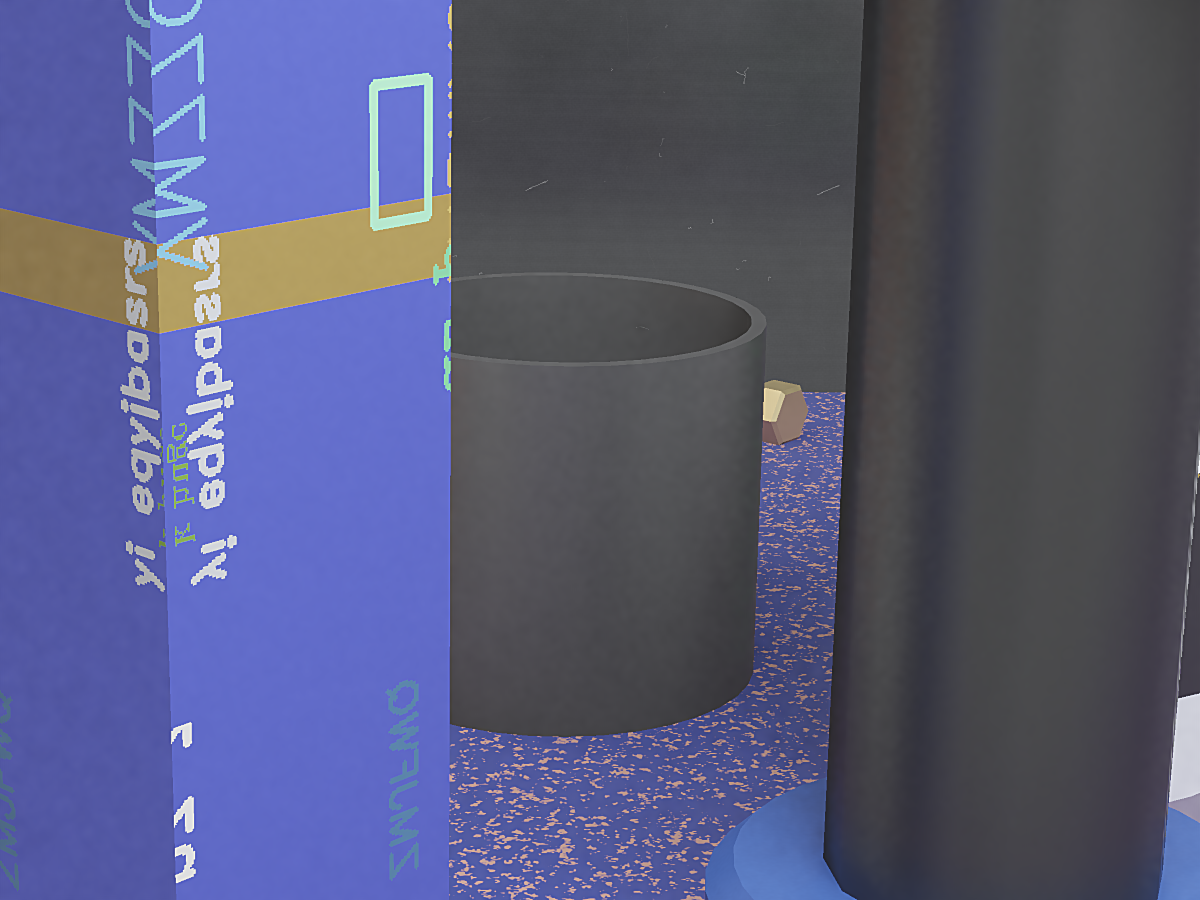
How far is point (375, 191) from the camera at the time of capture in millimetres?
265

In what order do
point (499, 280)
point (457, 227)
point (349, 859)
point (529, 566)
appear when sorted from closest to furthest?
point (349, 859) → point (529, 566) → point (499, 280) → point (457, 227)

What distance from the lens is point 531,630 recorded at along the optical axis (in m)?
0.494

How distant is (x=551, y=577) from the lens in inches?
19.32

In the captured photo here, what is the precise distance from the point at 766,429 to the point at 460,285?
173mm

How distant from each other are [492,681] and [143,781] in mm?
236

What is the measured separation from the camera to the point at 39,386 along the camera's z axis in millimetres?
263

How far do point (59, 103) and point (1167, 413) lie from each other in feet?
0.500

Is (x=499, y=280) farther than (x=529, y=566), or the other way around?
(x=499, y=280)

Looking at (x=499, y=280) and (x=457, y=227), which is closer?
(x=499, y=280)

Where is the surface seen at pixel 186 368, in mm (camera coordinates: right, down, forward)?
(-41, -8, 251)

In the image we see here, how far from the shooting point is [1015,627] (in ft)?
1.087

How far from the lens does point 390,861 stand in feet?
0.946

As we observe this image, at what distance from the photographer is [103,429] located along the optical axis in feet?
0.842

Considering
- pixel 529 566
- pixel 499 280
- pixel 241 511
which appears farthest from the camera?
pixel 499 280

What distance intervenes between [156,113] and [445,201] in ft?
0.136

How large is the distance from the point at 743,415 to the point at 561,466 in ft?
0.139

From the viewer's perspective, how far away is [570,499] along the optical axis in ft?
1.596

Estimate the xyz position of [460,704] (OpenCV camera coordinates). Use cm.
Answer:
(-2.8, 5.1, 50.3)

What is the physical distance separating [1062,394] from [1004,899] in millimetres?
71

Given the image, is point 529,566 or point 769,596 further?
point 769,596

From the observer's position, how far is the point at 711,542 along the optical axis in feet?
1.650

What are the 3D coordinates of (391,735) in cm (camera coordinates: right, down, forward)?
(-2.3, 3.2, 28.4)
